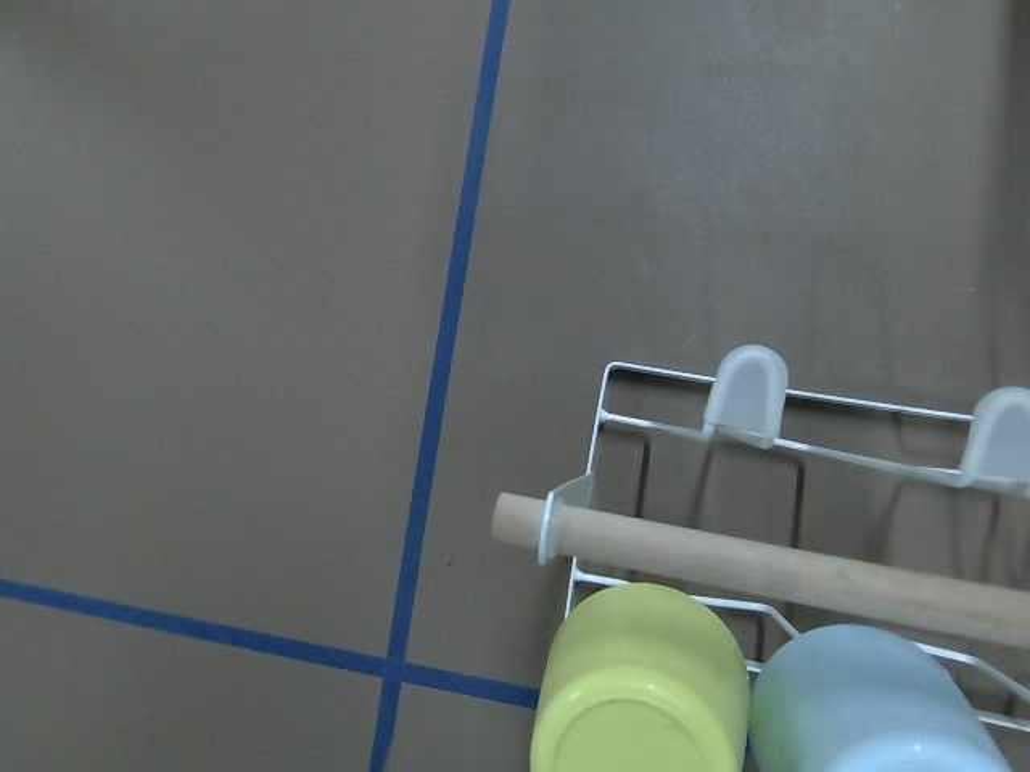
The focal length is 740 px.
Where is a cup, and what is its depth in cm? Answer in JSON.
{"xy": [646, 679], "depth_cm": 20.8}
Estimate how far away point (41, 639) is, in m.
0.413
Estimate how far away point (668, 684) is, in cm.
20.6
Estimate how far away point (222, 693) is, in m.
0.392
